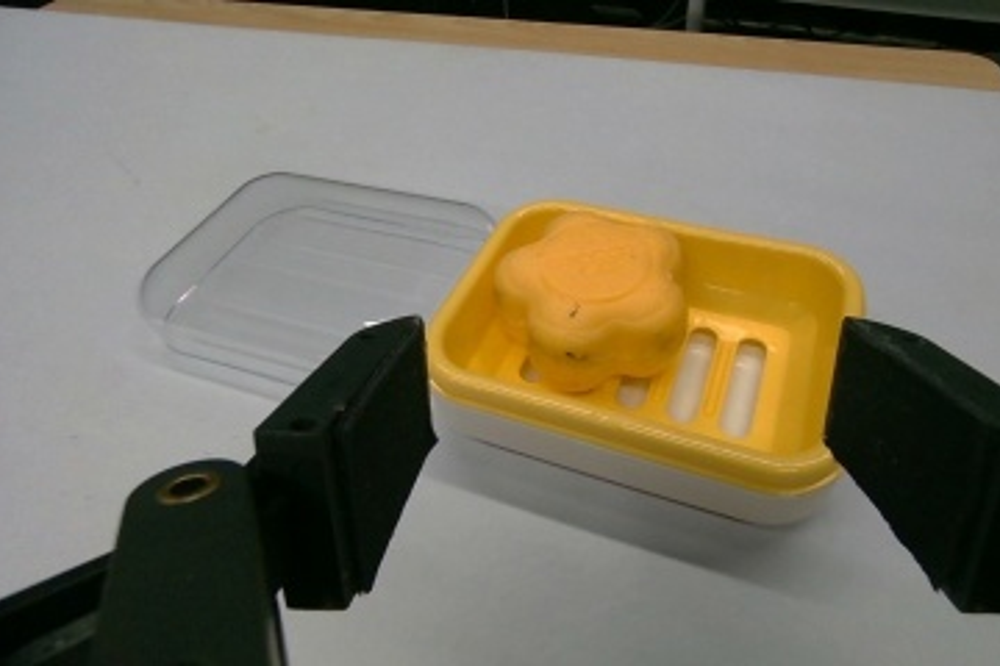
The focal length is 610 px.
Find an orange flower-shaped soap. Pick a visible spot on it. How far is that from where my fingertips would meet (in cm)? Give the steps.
Where the fingertips would meet: pixel (624, 367), depth ≈ 11.2 cm
Orange flower-shaped soap: pixel (587, 298), depth ≈ 18.1 cm
Forward = object depth - fingertip depth = 18.1 - 11.2 = 6.9 cm
Right of the fingertips ≈ -0.6 cm
Down from the fingertips ≈ -1.7 cm
Straight-line distance = √(forward² + right² + down²) = √(6.9² + (-0.6)² + (-1.7)²) = 7.1 cm
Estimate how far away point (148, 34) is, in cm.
43.9
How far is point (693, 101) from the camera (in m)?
0.340
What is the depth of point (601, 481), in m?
0.192
